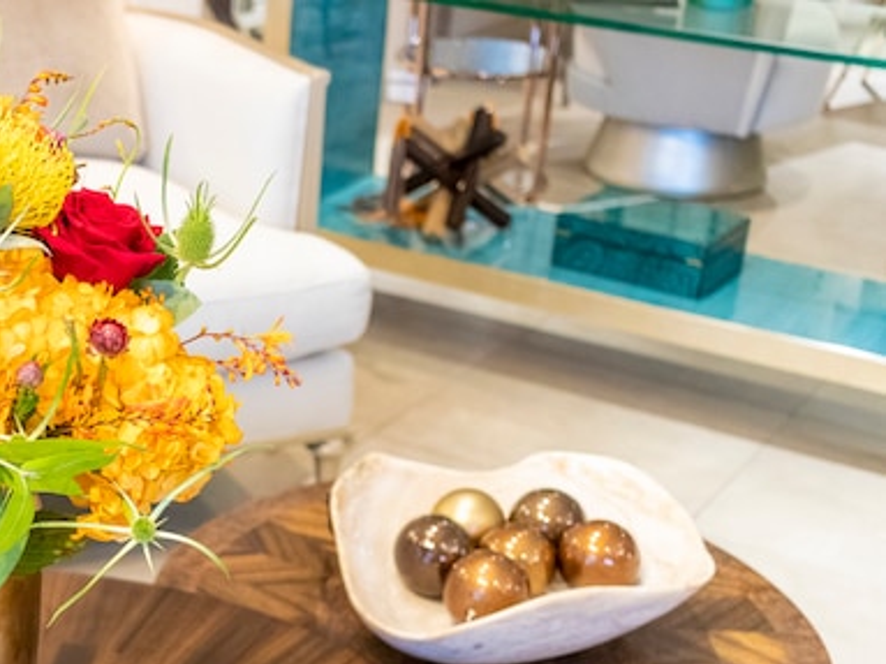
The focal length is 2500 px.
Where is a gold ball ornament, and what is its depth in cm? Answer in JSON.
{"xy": [597, 554], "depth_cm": 216.4}
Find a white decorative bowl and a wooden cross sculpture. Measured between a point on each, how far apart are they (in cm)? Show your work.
White decorative bowl: pixel (533, 618), depth ≈ 204.7 cm
Wooden cross sculpture: pixel (445, 174), depth ≈ 376.0 cm
Gap in the image plane ≈ 58.8 cm
Depth gap = 376.0 - 204.7 = 171.3 cm
Distance = √(gap in the image plane² + depth gap²) = √(58.8² + 171.3²) = 181.1 cm
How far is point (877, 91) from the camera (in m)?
3.656
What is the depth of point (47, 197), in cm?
156.8
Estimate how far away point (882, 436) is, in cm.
339.8
